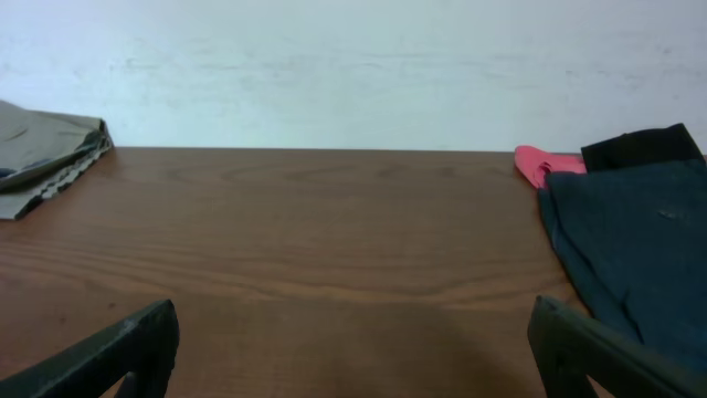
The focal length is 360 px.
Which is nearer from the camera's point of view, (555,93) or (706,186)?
(706,186)

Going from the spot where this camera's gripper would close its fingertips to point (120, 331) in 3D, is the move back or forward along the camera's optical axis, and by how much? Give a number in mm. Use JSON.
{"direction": "back", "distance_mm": 21}

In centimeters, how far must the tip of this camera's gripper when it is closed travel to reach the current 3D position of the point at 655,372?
6.2

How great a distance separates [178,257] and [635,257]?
449 mm

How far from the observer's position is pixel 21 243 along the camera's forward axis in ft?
1.335

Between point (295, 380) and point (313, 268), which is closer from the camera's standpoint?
point (295, 380)

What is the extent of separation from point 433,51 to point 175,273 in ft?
1.453

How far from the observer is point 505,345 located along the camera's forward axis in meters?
0.281

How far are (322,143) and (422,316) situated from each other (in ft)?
1.221

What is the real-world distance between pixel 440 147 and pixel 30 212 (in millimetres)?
590

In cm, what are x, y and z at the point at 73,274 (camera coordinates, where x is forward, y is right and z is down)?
(36.1, -28.2, 7.9)

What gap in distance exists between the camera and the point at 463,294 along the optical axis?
329 millimetres

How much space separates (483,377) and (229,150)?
0.523m

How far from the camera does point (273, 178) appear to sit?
53.1 cm

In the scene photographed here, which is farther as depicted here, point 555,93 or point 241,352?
point 555,93

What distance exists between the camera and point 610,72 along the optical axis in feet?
1.679

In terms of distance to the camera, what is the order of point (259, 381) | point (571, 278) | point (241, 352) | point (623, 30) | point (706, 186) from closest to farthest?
point (259, 381) → point (241, 352) → point (571, 278) → point (706, 186) → point (623, 30)

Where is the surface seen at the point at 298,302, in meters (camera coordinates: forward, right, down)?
(0.325, -0.047, 0.095)

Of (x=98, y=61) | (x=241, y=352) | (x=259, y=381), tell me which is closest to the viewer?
(x=259, y=381)

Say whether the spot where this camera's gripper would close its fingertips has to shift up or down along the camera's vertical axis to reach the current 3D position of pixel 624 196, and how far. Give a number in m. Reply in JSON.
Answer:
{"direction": "up", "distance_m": 0.036}

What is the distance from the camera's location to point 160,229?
42.7 centimetres

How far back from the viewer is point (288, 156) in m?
0.596

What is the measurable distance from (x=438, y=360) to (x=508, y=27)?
1.477ft

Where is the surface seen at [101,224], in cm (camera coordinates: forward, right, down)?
(43.7, -30.6, 3.4)

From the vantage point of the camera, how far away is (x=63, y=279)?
0.355 meters

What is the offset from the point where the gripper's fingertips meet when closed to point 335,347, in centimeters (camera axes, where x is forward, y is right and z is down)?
(18.8, -1.2, 8.4)

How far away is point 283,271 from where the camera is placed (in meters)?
0.360
